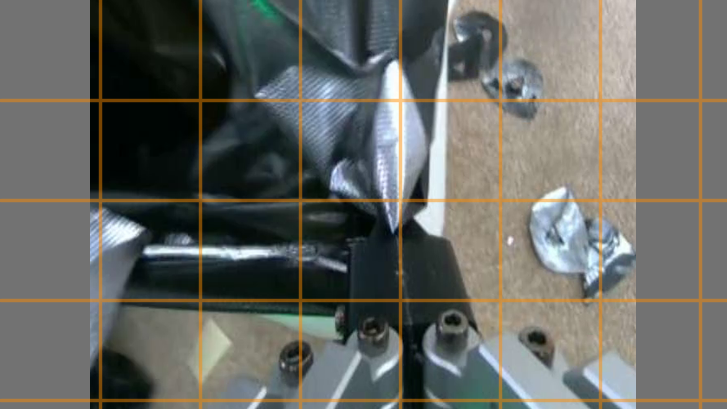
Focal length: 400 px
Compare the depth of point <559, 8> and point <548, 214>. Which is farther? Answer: Point <559, 8>.
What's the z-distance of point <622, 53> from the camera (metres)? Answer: Looks like 0.395 metres.
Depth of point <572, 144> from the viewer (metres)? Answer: Looks like 0.380 metres.
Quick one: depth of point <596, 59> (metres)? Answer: 0.400 metres, roughly.
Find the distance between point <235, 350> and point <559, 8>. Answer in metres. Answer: About 0.438 metres apart.
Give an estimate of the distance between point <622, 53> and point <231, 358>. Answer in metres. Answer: Around 0.457 metres.
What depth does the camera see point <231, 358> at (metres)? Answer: I'd estimate 0.395 metres.
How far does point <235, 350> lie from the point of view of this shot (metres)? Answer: I'd estimate 0.397 metres.
